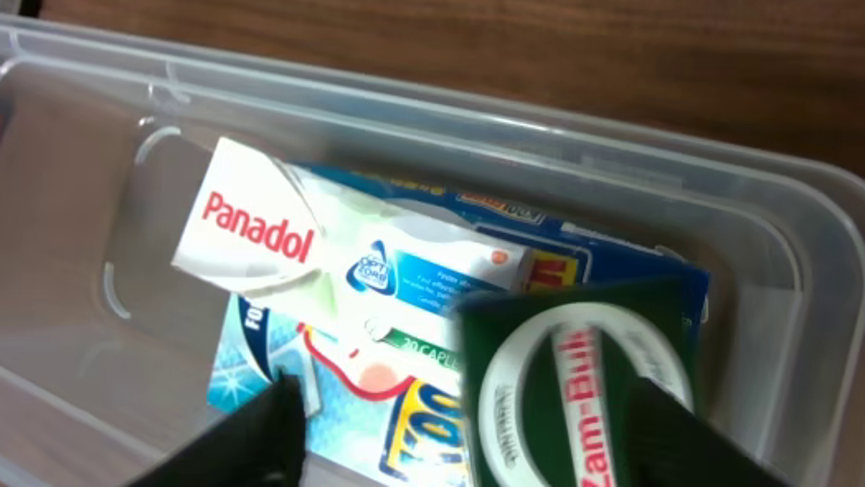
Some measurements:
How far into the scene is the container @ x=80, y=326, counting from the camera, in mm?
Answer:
281mm
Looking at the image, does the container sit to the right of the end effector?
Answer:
No
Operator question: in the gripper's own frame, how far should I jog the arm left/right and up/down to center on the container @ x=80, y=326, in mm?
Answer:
Left 205mm / down 95mm
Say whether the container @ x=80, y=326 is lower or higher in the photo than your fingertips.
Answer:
Higher
